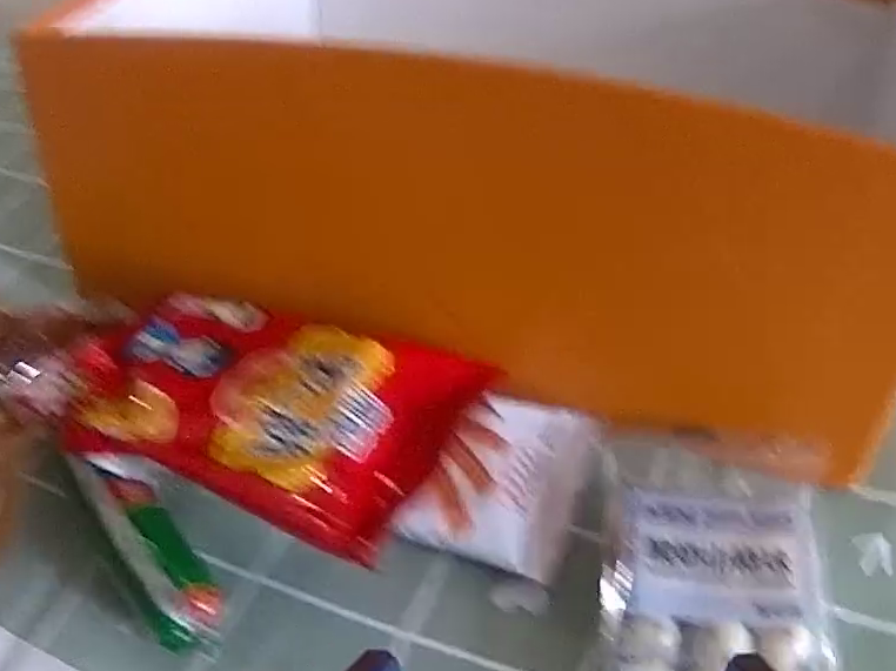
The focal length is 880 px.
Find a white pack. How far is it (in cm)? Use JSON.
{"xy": [507, 492], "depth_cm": 25.3}
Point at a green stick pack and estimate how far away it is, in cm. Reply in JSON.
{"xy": [153, 562], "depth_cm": 21.2}
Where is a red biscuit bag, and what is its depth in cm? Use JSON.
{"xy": [283, 409], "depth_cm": 22.8}
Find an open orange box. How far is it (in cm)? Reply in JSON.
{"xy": [485, 221], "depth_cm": 23.4}
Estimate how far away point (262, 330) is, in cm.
25.5
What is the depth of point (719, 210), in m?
0.215
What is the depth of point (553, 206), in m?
0.226
